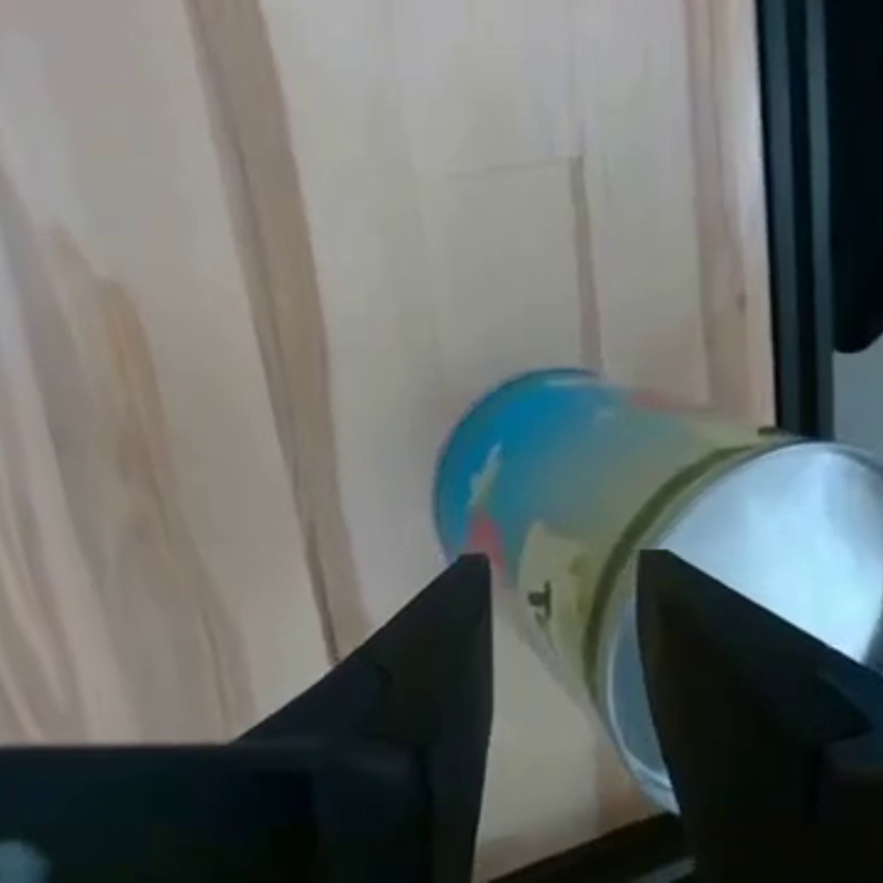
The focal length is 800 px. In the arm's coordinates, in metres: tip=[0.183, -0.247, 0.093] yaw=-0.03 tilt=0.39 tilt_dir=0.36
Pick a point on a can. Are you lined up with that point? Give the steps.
Can: pixel (594, 474)
Going straight down, the gripper lands at: (393, 453)
Error right in the image ≈ 0.020 m
Error up in the image ≈ 0.009 m, ignoring height (the point only appears below the landing spot because of the viewpoint)
Image right, in the arm's axes = (cos(yaw), sin(yaw)) = (cos(-0.03), sin(-0.03)) = (1.000, -0.030)
Image up, in the arm's axes = (-sin(yaw), cos(yaw)) = (0.030, 1.000)
Move = error right × image right + error up × image up = 0.020 × (1.000, -0.030) + 0.009 × (0.030, 1.000) = (0.020, 0.008) m
Target = tip + move = (0.183, -0.247) + (0.020, 0.008) = (0.203, -0.239) m
Length of the move = √(0.020² + 0.008²) = 0.022 m
Lined up (within 0.02 m)? 0.022 ≥ 0.02, so no
